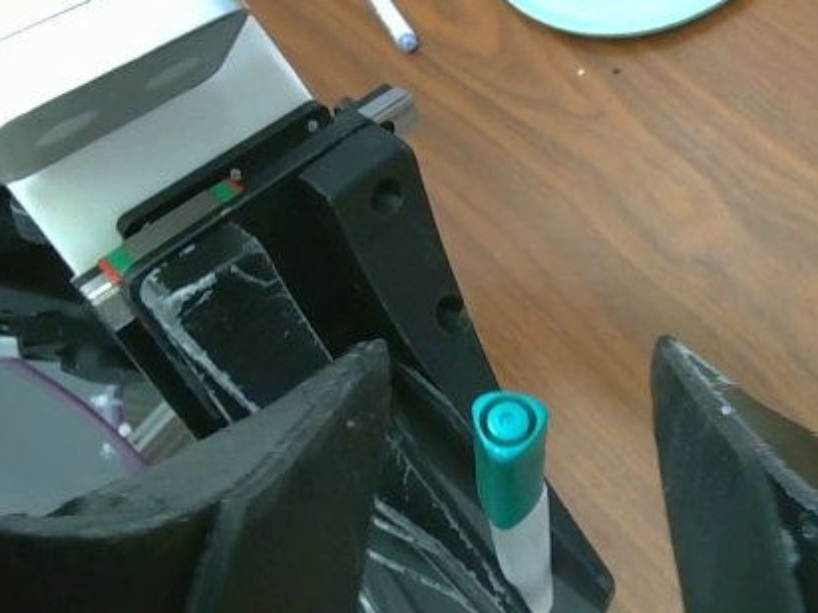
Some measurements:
claw tip to the teal cap at (510, 420) distance - 1 inch
